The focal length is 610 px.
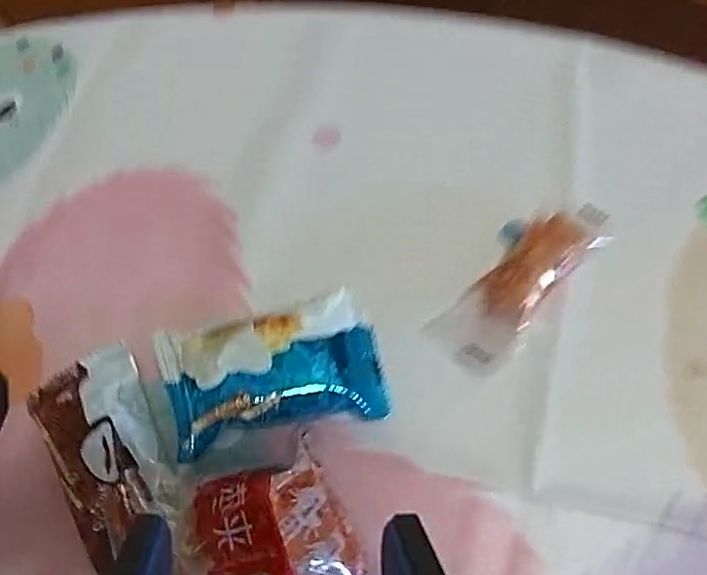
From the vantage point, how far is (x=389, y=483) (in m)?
0.20

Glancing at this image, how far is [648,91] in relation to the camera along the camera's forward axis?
0.26 meters

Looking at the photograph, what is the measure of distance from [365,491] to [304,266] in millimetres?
89

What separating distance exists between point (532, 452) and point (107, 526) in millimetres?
154

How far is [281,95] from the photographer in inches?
10.72

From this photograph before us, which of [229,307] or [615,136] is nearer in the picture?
[229,307]

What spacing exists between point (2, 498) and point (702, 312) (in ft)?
0.97

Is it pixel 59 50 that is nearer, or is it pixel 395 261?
pixel 395 261

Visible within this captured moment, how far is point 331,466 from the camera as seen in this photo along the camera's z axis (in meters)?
0.20

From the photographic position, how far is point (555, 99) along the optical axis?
0.858 feet

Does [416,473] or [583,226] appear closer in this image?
[416,473]

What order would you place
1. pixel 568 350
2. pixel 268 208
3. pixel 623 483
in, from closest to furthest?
pixel 623 483 < pixel 568 350 < pixel 268 208

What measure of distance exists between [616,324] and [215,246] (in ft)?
0.53

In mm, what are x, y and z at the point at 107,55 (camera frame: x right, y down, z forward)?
(-130, -133, 299)

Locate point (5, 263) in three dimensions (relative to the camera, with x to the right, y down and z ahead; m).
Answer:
(-0.161, -0.016, 0.251)

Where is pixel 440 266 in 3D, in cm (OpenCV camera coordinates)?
(3.4, -0.9, 23.2)

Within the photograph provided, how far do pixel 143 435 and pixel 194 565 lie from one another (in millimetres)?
49

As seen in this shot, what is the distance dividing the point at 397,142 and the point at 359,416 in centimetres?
11.9

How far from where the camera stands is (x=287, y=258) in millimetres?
238

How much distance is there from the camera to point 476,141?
0.834 feet

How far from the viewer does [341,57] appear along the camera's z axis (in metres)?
0.28

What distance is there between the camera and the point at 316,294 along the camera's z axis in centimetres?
23.1

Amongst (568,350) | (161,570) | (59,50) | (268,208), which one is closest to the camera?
(161,570)
